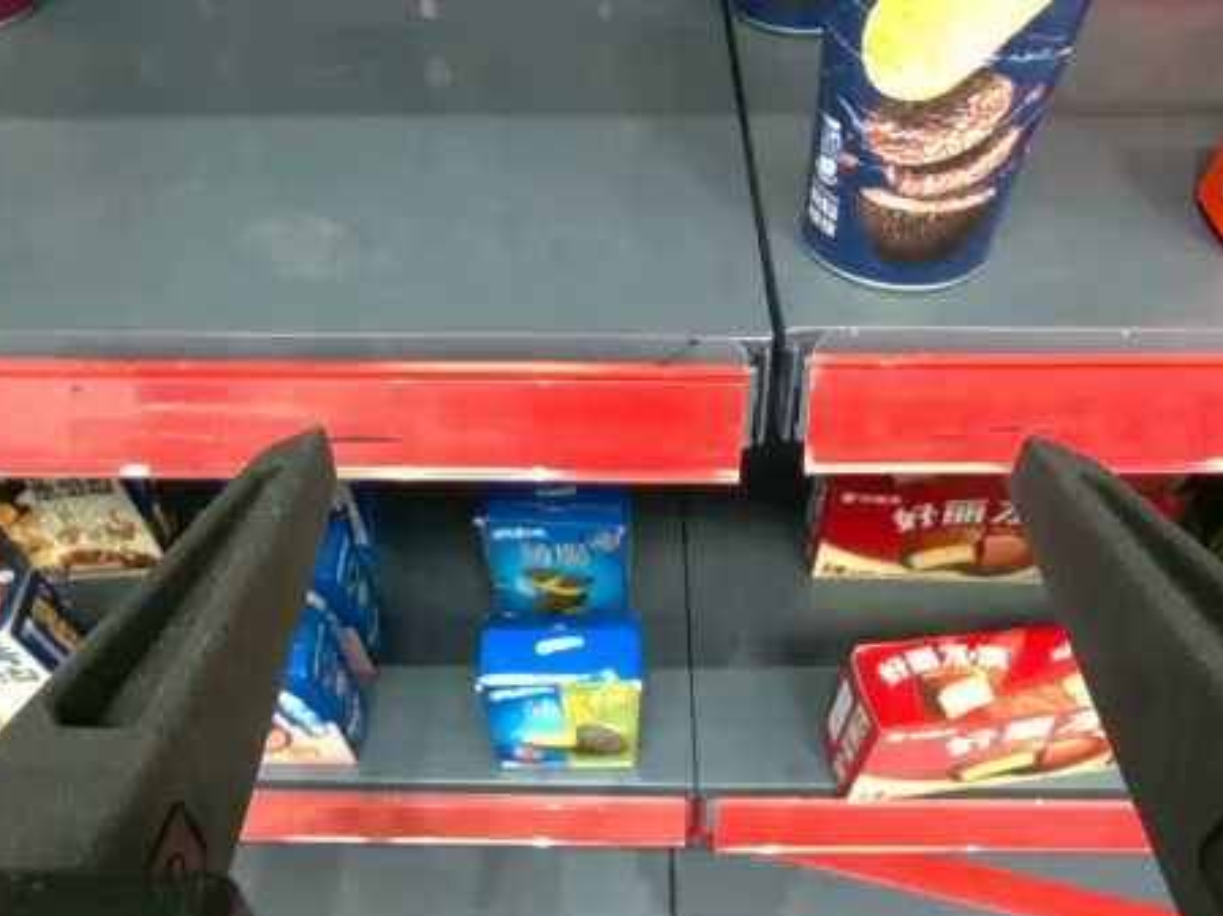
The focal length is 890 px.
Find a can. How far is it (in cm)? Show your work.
Pixel: (936, 66)
Edges: (816, 126), (1024, 149)
Span in pixels = sqrt((1024 - 816)**2 + (149 - 126)**2) = 209 px
Real span ~ 6.9 cm
Distance from the camera = focal length * real span / span in pixels = 890 * 6.9 / 209 = 29.4 cm
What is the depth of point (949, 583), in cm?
72.8
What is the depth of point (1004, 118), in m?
0.28
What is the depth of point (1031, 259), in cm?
33.1
